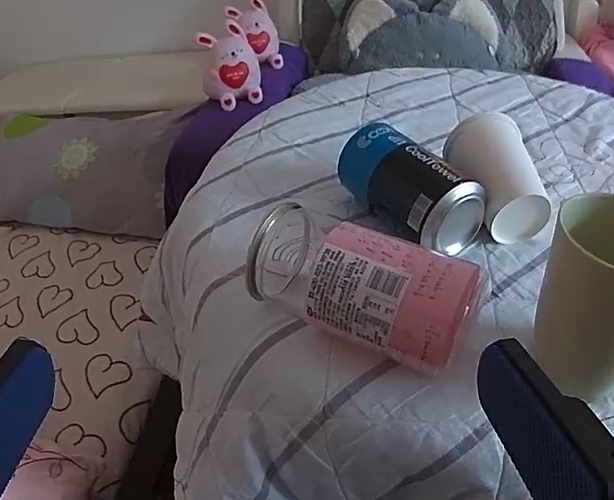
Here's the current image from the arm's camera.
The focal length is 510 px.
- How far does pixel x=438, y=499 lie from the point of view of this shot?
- In this image, the depth of pixel x=438, y=499 is roughly 27.9 centimetres.
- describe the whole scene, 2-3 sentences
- Several cups and cylindrical containers sit on a rounded surface covered by a white quilted cloth with grey stripes. Behind it are two pink bunny figures with red hearts and a grey plush with rounded ears. To the left there's bedding with a heart print and a grey floral pillow or cushion.
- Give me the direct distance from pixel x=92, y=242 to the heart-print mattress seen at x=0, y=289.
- Measured in 3D, the distance from pixel x=92, y=242 to the heart-print mattress seen at x=0, y=289 is 24.3 centimetres.
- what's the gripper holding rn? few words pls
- Nothing, it's empty
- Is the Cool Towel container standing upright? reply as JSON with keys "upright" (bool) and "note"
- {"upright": false, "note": "The Cool Towel container is lying on its side."}
